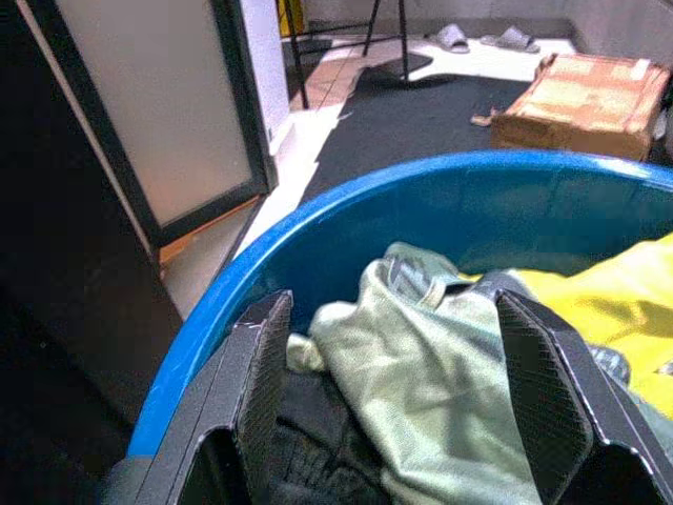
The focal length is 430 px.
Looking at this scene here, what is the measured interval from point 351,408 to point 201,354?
6.2cm

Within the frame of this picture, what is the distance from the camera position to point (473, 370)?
162 mm

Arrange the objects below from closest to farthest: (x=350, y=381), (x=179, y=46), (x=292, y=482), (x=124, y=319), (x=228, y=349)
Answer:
1. (x=228, y=349)
2. (x=292, y=482)
3. (x=350, y=381)
4. (x=124, y=319)
5. (x=179, y=46)

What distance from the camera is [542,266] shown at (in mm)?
268

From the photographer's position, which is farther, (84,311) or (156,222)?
(156,222)

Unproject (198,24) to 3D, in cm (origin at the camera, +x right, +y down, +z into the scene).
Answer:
(-28.1, -45.1, 85.0)

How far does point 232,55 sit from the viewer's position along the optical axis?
92.0cm

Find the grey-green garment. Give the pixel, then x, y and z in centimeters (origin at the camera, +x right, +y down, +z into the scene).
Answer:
(421, 368), at (3.1, 4.4, 16.4)

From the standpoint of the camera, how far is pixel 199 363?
0.150m

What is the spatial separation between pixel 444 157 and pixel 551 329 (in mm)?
171

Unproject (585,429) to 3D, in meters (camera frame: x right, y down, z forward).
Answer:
(0.039, 0.028, 0.068)

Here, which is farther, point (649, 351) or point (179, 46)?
point (179, 46)

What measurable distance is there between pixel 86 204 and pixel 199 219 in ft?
2.627

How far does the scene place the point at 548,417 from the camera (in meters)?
0.082

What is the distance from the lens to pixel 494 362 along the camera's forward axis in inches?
6.55

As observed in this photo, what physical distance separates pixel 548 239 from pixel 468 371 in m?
0.133

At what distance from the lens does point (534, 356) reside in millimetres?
91

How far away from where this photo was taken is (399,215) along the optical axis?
0.792 feet
